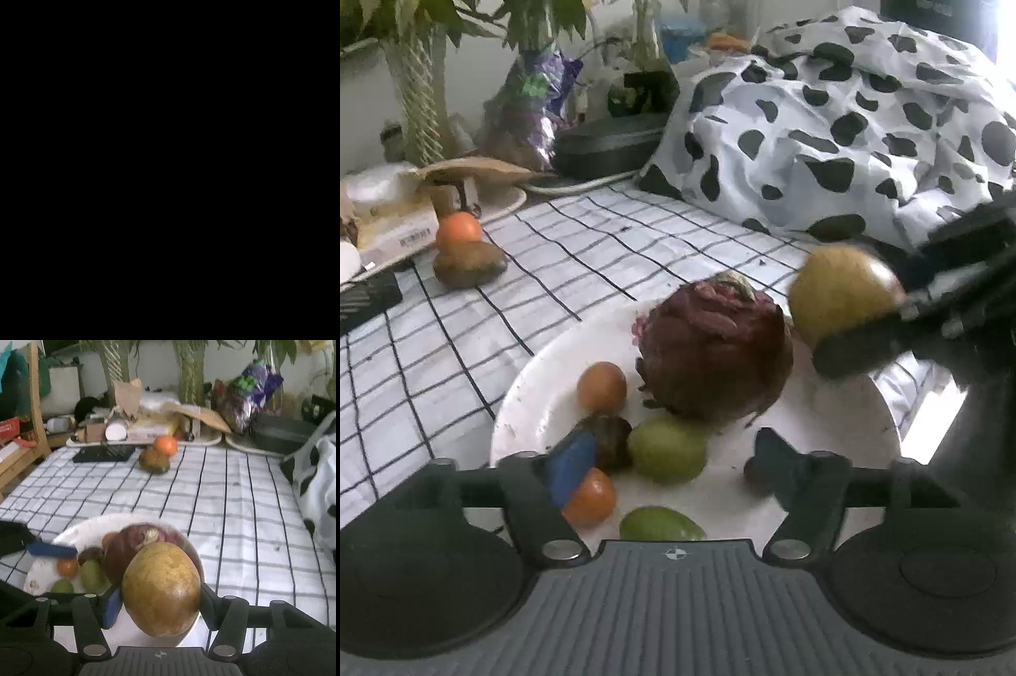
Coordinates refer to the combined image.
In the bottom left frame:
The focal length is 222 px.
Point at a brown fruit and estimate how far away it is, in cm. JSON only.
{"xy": [153, 461], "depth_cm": 38.7}
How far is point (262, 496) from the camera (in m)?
0.334
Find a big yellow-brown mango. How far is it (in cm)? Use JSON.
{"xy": [161, 588], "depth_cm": 10.9}
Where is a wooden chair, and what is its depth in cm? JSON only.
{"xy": [9, 468], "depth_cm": 69.0}
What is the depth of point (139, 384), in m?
0.580
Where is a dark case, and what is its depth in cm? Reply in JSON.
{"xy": [278, 432], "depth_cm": 37.0}
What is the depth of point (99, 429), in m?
0.501
